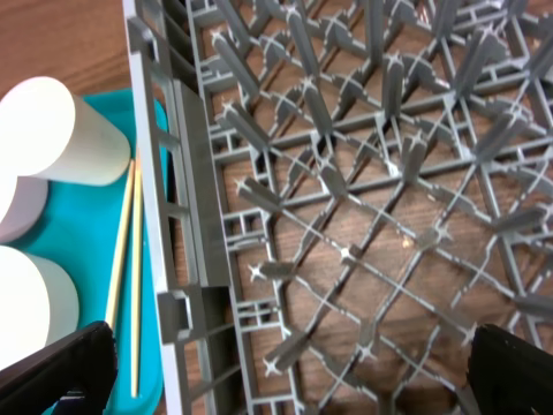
my fingertips and the chopsticks located at x=119, y=261, less than 20 cm apart?
=> No.
